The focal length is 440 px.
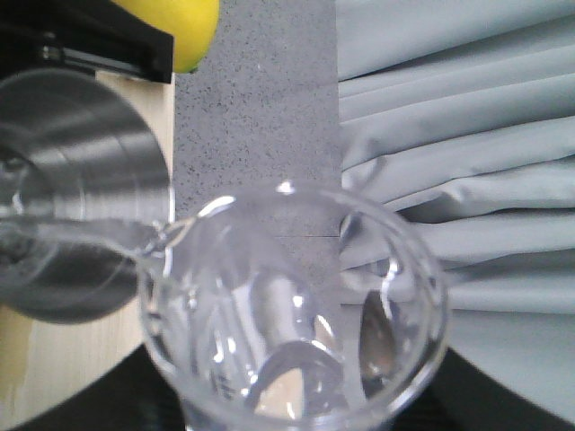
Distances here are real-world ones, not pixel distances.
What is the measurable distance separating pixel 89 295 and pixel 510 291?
46.2 centimetres

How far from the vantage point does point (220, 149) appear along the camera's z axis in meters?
0.342

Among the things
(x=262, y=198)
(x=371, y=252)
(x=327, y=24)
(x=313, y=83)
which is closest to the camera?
(x=371, y=252)

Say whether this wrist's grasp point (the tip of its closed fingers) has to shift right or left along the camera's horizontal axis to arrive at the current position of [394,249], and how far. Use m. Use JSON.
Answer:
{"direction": "right", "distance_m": 0.028}

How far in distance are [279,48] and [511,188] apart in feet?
0.899

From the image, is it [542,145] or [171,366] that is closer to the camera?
[171,366]

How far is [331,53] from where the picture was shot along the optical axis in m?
0.558

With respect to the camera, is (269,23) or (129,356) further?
(269,23)

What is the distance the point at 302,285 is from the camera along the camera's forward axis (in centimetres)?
9.8

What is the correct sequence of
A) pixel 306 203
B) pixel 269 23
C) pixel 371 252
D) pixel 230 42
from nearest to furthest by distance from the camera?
pixel 371 252
pixel 306 203
pixel 230 42
pixel 269 23

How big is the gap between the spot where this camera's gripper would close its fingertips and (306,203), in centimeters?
13.5

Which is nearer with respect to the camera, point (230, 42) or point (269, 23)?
point (230, 42)

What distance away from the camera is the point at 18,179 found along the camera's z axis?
0.306 ft

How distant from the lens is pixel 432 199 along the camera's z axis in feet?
1.599

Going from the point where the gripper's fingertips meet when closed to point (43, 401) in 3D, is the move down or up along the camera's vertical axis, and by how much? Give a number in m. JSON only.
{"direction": "down", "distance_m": 0.052}

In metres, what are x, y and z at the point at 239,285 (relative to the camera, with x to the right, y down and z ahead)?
(-0.011, 0.017, 0.093)

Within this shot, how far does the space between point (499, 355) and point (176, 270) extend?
51.2 centimetres

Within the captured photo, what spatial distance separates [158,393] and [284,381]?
0.121 feet

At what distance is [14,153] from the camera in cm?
8.9

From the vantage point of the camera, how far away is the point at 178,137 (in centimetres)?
30.1

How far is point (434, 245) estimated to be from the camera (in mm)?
489

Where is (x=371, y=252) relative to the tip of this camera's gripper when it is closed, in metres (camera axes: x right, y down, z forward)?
(0.022, -0.019, 0.006)

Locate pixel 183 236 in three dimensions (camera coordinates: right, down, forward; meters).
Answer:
(-0.020, 0.006, 0.082)

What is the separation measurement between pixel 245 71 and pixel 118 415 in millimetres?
349

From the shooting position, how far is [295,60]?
1.537 feet

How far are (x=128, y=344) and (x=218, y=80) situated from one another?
0.208 metres

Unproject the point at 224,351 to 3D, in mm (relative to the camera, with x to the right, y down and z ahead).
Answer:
(-15, 32, 98)
